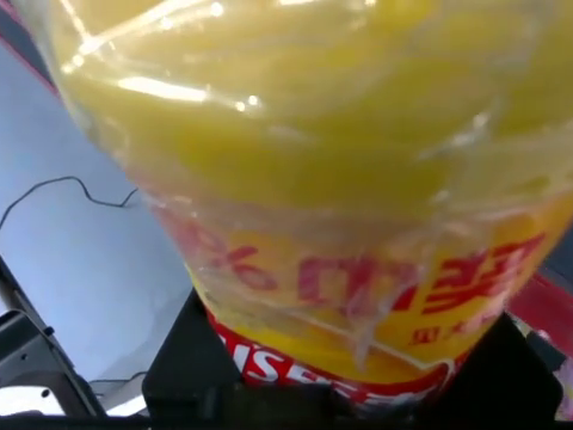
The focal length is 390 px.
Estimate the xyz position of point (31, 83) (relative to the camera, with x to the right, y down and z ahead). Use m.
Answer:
(-1.133, -0.587, 1.762)

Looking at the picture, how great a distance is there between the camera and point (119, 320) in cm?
123.9

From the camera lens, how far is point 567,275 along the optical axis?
0.828 feet

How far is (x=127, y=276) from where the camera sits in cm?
130.1

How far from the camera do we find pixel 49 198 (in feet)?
4.879

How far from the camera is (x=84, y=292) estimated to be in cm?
130.2

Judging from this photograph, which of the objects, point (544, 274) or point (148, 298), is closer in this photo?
point (544, 274)

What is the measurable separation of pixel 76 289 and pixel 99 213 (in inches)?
10.99

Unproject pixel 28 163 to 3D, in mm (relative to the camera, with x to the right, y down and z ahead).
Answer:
(-1023, -205, 1570)

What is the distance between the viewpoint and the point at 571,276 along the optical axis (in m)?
0.252

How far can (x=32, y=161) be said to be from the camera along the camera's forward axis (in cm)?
157.1

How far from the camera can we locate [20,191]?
4.971 feet

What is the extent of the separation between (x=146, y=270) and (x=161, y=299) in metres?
0.119

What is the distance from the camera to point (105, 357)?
1.195 metres

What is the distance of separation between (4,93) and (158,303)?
126.6 cm

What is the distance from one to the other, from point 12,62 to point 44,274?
110.9 centimetres

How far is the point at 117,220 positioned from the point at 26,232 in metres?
0.348

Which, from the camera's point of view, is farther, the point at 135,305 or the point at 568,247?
the point at 135,305

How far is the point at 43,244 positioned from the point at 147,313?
50.4cm

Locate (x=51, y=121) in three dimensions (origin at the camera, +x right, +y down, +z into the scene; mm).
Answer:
(-978, -391, 1652)

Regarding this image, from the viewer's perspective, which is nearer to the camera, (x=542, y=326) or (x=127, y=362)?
(x=542, y=326)
